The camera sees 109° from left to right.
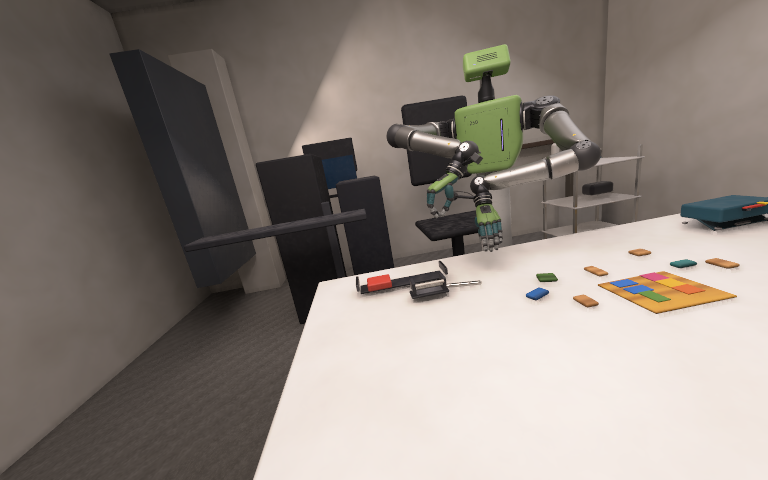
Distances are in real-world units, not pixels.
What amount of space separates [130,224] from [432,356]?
2909mm

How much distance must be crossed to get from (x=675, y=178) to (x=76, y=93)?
5.118 metres

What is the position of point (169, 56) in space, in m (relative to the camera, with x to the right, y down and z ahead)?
(-1.937, -1.657, 2.501)

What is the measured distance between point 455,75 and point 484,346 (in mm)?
3160

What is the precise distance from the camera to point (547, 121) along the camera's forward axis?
3.506 feet

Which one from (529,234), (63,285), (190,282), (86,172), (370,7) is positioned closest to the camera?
(63,285)

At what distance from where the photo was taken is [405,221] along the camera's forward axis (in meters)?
3.342

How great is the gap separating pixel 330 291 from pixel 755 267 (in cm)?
123.7

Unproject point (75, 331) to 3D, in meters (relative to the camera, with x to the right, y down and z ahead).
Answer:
(-2.011, 0.597, 1.806)

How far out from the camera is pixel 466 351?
61.3 cm

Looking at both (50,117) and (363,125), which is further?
(363,125)

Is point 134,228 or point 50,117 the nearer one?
point 50,117

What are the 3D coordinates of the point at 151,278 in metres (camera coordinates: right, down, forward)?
(-2.091, 0.346, 2.492)

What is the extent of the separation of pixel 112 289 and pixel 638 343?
301.3cm

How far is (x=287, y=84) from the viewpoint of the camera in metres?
2.864

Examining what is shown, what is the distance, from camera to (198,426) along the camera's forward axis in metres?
1.445

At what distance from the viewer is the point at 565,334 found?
613mm

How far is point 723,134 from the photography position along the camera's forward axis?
7.210 feet

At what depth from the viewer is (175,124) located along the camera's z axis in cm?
199.5

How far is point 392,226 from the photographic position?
334.3cm

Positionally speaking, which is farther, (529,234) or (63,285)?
(529,234)

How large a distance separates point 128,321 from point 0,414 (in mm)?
830

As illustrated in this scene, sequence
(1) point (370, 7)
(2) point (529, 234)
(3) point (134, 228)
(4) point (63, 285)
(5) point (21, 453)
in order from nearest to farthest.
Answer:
(5) point (21, 453) < (4) point (63, 285) < (3) point (134, 228) < (1) point (370, 7) < (2) point (529, 234)
